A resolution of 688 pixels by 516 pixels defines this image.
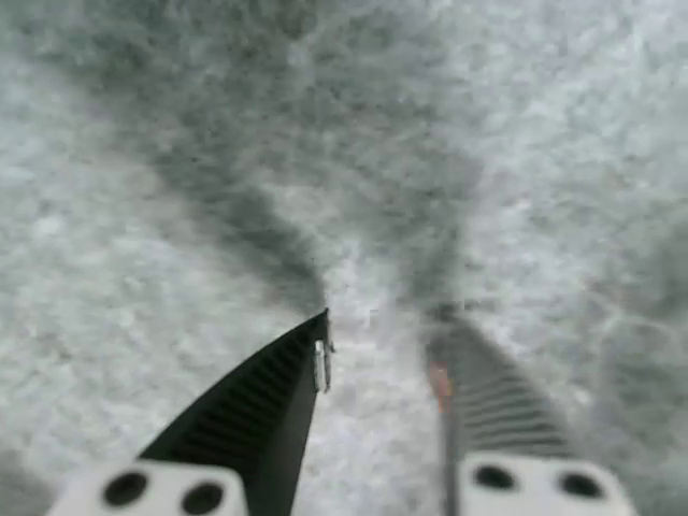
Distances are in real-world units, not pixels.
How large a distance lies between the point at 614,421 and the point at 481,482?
3.32 inches

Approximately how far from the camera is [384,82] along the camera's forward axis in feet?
0.329

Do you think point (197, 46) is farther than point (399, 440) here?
No

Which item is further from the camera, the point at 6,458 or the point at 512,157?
the point at 6,458

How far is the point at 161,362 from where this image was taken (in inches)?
5.47

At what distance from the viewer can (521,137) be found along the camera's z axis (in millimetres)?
103

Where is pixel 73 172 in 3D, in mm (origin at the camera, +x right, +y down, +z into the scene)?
(-64, -20, 115)

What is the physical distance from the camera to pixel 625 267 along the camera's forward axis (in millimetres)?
113

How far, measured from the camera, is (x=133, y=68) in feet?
0.339

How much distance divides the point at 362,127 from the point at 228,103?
0.029 meters

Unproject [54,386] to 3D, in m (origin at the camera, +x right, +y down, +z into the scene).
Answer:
(-0.088, 0.039, 0.148)

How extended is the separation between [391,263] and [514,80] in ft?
0.158

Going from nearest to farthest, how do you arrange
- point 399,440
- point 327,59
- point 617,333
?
point 327,59 → point 617,333 → point 399,440

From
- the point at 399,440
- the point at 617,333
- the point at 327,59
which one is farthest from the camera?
the point at 399,440

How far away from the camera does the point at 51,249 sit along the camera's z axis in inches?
4.94

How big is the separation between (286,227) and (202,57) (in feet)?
0.133

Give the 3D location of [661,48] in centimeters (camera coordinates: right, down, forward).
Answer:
(6.1, -4.0, 9.3)

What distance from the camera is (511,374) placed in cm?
9.9

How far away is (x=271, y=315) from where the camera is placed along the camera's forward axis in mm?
128

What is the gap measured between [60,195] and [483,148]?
0.100m

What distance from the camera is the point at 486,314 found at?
122mm

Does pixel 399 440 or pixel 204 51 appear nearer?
pixel 204 51

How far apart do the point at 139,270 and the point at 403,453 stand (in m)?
0.092
